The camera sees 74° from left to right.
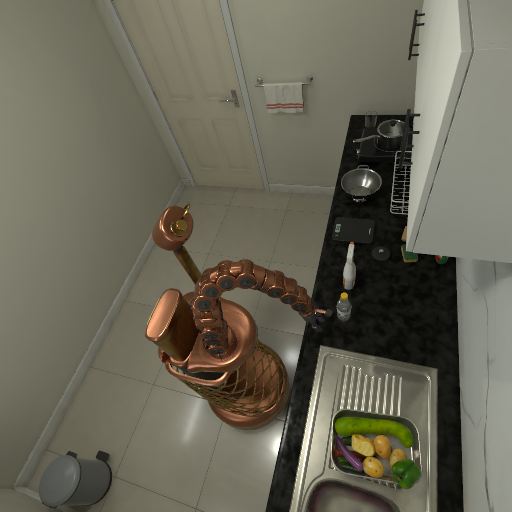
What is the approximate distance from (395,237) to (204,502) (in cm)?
194.1

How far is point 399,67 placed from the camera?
2.195 m

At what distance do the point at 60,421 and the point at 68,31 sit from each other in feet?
8.952

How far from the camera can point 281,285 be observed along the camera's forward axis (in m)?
1.293

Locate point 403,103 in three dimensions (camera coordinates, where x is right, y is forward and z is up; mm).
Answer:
(1029, 2379, 1064)

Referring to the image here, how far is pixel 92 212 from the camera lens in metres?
2.607

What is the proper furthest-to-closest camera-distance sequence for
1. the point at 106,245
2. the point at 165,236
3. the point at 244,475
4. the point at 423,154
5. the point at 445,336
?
the point at 106,245, the point at 244,475, the point at 445,336, the point at 165,236, the point at 423,154

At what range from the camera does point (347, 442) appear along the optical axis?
1345 mm

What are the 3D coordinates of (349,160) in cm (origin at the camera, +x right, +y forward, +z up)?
(62.7, 228.8, 64.1)

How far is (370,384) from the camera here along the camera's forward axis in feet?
4.863

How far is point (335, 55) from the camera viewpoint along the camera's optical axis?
2242 mm

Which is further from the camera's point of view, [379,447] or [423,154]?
[379,447]

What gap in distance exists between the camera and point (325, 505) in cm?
141.6

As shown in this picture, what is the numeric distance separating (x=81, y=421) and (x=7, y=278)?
3.910 ft

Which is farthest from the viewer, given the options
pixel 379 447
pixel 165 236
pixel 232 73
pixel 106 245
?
pixel 106 245

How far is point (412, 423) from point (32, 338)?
228.6cm

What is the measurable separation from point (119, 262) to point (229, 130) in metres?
1.501

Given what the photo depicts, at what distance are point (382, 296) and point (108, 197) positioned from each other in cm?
220.2

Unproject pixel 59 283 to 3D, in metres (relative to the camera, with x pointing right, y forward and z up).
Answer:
(-1.384, 2.403, -0.194)

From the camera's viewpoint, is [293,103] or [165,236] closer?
[165,236]

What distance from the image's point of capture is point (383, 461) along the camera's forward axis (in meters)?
1.314

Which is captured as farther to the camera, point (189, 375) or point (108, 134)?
point (108, 134)

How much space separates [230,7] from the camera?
2.177 metres
